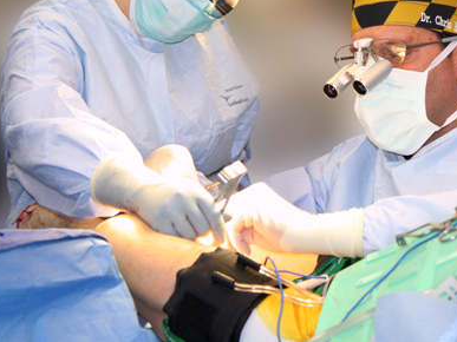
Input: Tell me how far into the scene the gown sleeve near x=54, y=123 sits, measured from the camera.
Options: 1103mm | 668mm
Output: 1103mm
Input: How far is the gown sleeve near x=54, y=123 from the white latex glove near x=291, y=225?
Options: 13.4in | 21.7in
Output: 13.4in
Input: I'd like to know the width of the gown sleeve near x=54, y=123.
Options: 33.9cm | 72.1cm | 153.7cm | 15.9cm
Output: 15.9cm
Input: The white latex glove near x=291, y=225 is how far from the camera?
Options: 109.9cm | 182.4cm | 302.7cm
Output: 109.9cm
